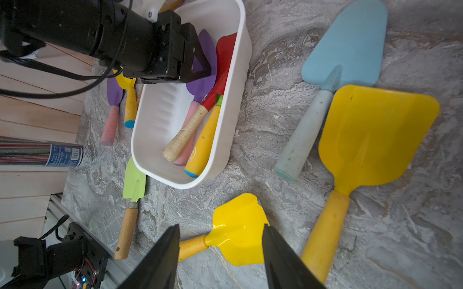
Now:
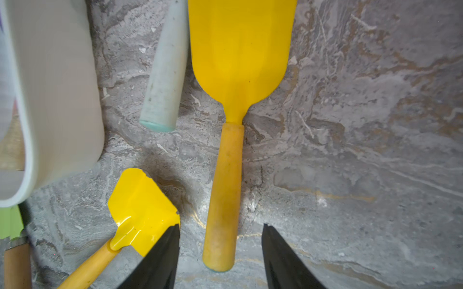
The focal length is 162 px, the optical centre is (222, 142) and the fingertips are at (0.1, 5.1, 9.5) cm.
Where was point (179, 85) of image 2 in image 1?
[307, 154]
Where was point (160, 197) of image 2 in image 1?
[258, 222]
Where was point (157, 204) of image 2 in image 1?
[253, 226]
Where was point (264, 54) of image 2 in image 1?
[383, 154]
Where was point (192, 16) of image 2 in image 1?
[329, 114]
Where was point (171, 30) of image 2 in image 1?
[313, 120]
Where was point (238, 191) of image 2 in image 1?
[335, 247]
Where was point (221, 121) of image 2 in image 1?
[327, 186]
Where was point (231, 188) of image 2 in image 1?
[331, 244]
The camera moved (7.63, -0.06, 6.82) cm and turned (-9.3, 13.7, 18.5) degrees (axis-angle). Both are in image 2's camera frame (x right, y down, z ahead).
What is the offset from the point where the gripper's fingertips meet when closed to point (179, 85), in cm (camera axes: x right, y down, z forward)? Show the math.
In image 1: (307, 154)
Lens distortion: small
Without the rotation = (307, 154) rotated by (9.3, -13.7, -18.5) degrees = (259, 108)
Parallax in x = 259 - 179 = 80 px
Pixels from centre = 259 - 222 = 37 px
Depth = (focal length * move right - pixels from centre * move ahead) / parallax = (162 * 7.63 - 37 * 6.82) / 80 = (1236.06 - 252.34) / 80 = 983.72 / 80 = 12.3 cm
Right of the camera ~ -3.3 cm
Down from the camera ~ -4.0 cm
Offset = (right, down, depth) - fingertips = (-3.3, -4.0, 12.3) - (0.1, 5.1, 9.5) = (-3.4, -9.1, 2.8) cm
If I closed now, would that point be between the fingertips? no
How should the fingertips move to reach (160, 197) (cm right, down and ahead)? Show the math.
In image 1: (258, 222)
Lens distortion: small
Without the rotation = (258, 222) rotated by (9.3, -13.7, -18.5) degrees = (236, 182)
Parallax in x = 236 - 160 = 76 px
Pixels from centre = 236 - 222 = 14 px
Depth = (focal length * move right - pixels from centre * move ahead) / parallax = (162 * 7.63 - 14 * 6.82) / 76 = (1236.06 - 95.48) / 76 = 1140.58 / 76 = 15.0 cm
Right of the camera ~ -5.8 cm
Down from the camera ~ 4.8 cm
Offset = (right, down, depth) - fingertips = (-5.8, 4.8, 15.0) - (0.1, 5.1, 9.5) = (-5.9, -0.3, 5.5) cm
If I closed now, would that point be between the fingertips? no
